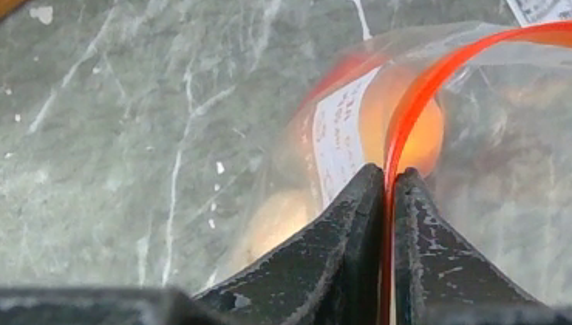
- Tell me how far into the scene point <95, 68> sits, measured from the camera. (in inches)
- Around 15.7 inches.
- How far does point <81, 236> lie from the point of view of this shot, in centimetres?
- Approximately 37.7 centimetres.
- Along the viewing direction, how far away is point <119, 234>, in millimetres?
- I'd estimate 376 millimetres.
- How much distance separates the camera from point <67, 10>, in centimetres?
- Close to 40.6 centimetres.
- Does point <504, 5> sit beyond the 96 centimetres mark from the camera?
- no
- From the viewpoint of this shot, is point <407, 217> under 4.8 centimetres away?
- no
